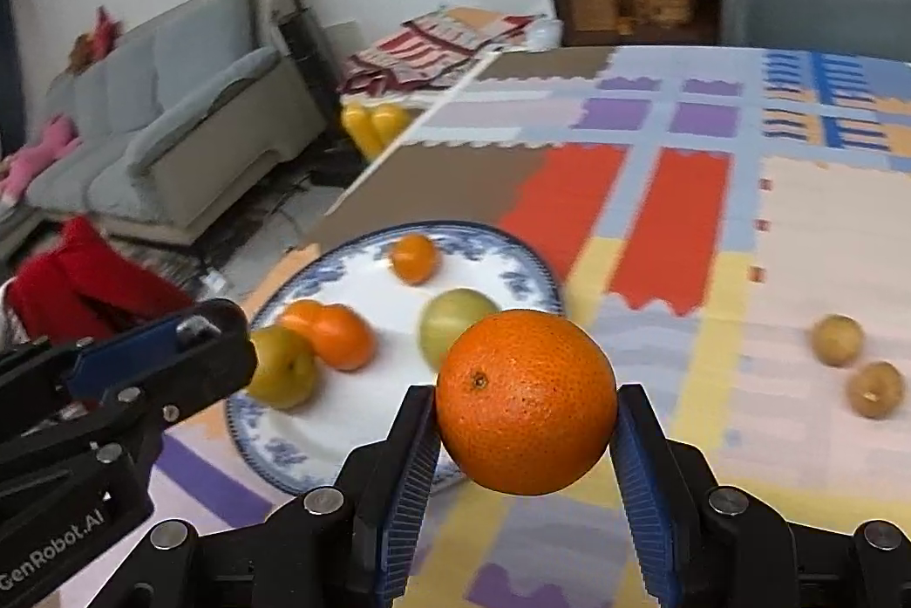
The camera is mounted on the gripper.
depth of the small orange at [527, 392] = 10.0 centimeters
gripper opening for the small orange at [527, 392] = 3.7 centimeters
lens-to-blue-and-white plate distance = 26.2 centimeters
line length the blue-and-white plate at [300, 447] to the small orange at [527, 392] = 21.8 centimeters
